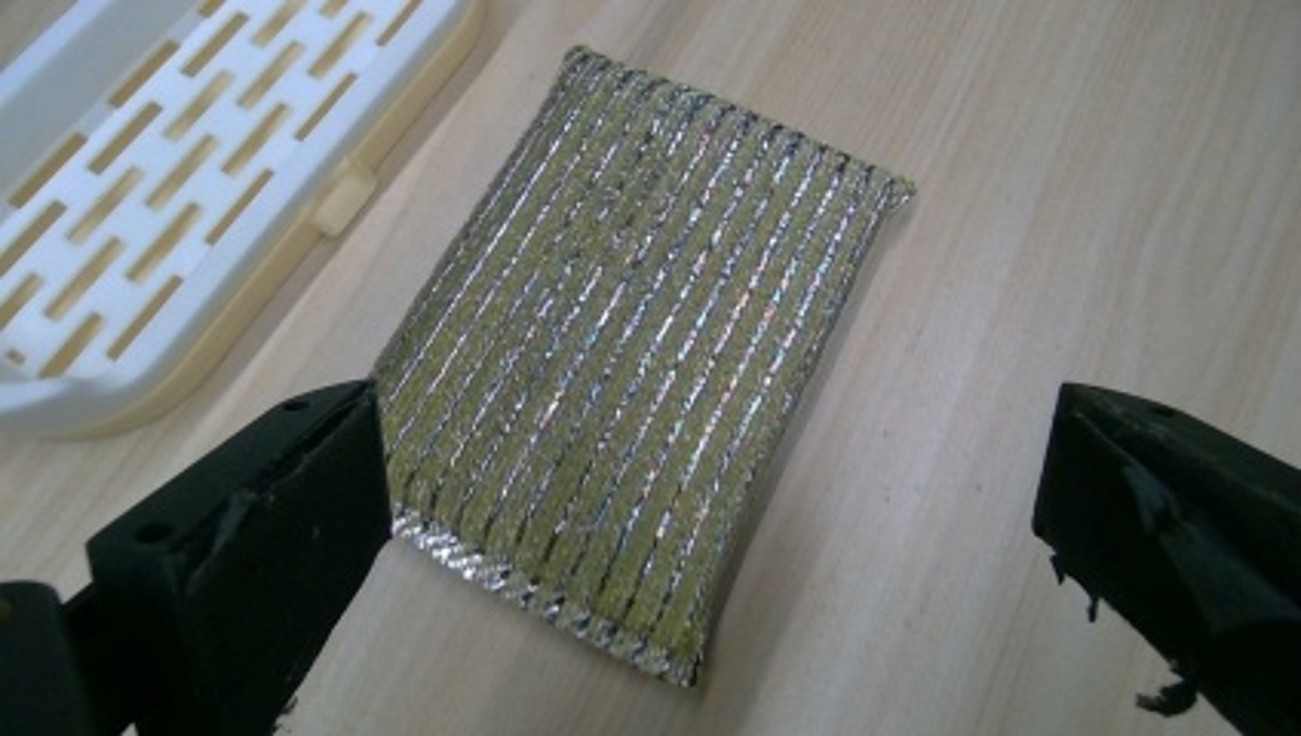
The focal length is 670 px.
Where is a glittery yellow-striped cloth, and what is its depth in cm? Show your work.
Location: (593, 369)
Endpoints: (503, 597), (721, 103)
Span in pixels = √((721 - 503)² + (597 - 103)²) = 540 px
Physical span ≈ 13.3 cm
Distance from the camera = focal length · physical span / span in pixels = 670 · 13.3 / 540 = 16.5 cm
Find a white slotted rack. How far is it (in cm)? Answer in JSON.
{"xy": [204, 118], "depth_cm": 16.2}
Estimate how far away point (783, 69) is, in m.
0.183
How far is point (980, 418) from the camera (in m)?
0.159
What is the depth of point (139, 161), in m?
0.158
